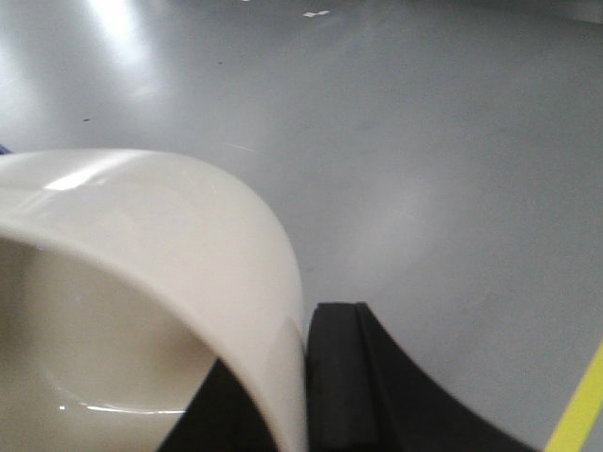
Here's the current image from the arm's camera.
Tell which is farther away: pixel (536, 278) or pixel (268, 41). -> Pixel (268, 41)
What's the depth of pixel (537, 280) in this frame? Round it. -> 1.3 metres
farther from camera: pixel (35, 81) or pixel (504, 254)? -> Pixel (35, 81)
